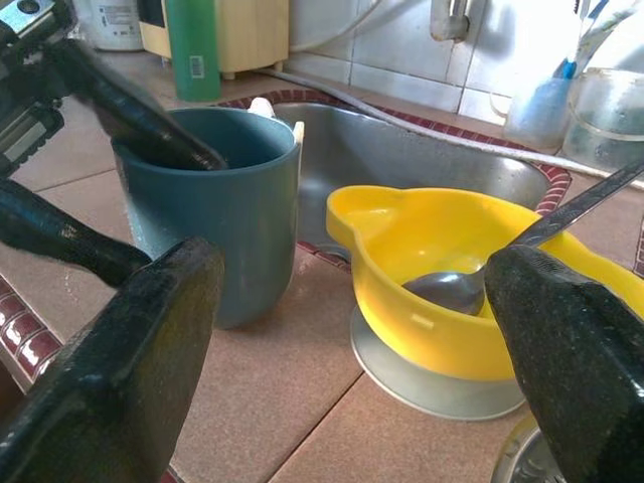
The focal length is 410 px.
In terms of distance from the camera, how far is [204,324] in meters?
0.09

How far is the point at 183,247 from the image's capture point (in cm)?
9.0

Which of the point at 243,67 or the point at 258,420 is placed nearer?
the point at 258,420

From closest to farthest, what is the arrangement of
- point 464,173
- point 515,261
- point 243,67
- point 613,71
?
1. point 515,261
2. point 613,71
3. point 464,173
4. point 243,67

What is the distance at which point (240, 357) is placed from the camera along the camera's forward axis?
20.3cm

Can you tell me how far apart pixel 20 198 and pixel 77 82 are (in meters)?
0.05

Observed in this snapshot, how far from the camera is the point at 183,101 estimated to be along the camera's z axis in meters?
0.54

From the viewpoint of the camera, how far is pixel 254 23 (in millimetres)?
598

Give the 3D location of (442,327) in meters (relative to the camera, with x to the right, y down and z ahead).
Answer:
(0.044, 0.033, 0.149)

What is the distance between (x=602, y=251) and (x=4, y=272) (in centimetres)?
40.9

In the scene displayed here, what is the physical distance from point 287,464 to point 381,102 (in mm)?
538

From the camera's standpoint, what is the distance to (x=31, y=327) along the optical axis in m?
0.21

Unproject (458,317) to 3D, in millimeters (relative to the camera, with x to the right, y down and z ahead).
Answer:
(48, 28, 143)

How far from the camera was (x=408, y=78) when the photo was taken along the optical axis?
609 millimetres

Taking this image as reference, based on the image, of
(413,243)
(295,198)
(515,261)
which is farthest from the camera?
(413,243)

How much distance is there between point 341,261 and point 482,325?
0.14 m

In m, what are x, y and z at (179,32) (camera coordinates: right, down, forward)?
(-0.176, -0.251, 0.493)

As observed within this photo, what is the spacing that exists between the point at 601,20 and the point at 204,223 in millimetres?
438

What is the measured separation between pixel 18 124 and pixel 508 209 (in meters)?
0.23

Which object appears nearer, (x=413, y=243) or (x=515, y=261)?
(x=515, y=261)

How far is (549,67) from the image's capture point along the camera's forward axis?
1.465ft

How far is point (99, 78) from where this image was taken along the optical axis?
0.491ft
